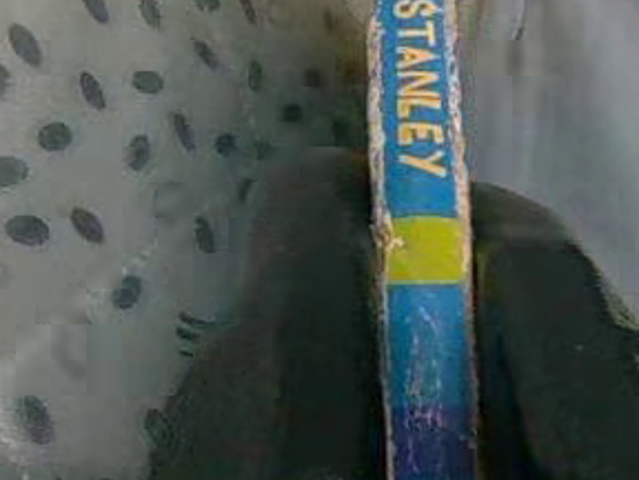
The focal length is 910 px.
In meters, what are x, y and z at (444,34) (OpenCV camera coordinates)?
(0.012, -0.019, 0.083)

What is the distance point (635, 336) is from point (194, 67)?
12.0 centimetres

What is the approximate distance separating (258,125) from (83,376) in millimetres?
68

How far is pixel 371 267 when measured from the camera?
71 millimetres

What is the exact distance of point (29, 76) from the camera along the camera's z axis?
0.140 m

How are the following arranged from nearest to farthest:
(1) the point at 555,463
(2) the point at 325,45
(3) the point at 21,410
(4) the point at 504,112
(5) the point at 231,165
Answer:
(1) the point at 555,463 < (3) the point at 21,410 < (5) the point at 231,165 < (2) the point at 325,45 < (4) the point at 504,112

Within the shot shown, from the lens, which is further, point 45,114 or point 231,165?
point 231,165

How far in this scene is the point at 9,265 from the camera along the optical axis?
131mm

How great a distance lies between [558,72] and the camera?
0.263 m

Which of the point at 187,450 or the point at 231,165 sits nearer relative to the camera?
the point at 187,450

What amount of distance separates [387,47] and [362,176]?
12mm

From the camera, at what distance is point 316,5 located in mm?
211

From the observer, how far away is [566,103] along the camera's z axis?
258mm

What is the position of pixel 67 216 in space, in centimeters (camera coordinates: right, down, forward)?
(-3.9, -0.4, 14.0)

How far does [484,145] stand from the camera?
26.0cm

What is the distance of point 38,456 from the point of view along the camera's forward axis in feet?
0.422

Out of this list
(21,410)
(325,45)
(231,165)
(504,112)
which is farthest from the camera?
(504,112)

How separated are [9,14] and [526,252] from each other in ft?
0.325

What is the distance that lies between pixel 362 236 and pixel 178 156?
3.73 inches

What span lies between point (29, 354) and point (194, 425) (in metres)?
0.076

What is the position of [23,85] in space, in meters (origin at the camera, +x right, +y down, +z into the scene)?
(-0.046, -0.024, 0.138)

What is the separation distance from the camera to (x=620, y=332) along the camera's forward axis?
6.7 cm

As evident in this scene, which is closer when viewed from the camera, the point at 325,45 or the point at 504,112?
the point at 325,45
